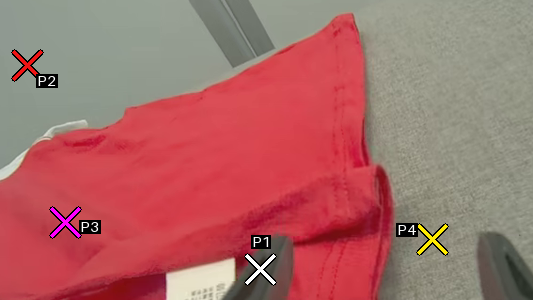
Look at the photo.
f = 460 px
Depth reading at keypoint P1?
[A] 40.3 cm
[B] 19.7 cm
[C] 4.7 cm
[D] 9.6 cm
[D]
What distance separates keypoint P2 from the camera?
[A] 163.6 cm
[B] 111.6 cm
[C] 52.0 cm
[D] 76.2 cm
[D]
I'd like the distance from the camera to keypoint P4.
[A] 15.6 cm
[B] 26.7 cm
[A]
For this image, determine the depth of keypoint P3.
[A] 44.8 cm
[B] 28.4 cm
[B]
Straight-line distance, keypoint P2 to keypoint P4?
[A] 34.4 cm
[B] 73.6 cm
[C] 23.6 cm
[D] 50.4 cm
[B]
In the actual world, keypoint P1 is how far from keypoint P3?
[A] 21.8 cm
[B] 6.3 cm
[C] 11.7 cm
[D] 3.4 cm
[A]
